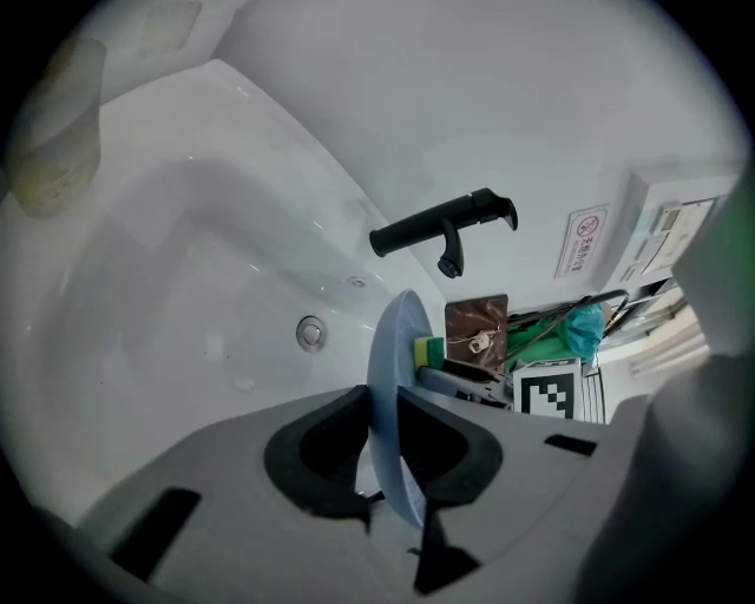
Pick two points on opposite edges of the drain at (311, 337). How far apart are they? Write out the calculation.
Actual size ~ 6.1 cm
Endpoints: (311, 316), (311, 352)
Apparent size = 352 - 316 = 36 px
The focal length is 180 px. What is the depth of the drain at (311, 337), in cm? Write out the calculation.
Distance from the camera = focal length * actual size / apparent size = 180 * 6.1 / 36 = 30.5 cm
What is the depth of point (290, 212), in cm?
17.4
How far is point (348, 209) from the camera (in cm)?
23.4
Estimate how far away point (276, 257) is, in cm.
22.2
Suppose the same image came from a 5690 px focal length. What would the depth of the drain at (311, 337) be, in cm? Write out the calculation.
Distance from the camera = focal length * actual size / apparent size = 5690 * 6.1 / 36 = 964.1 cm
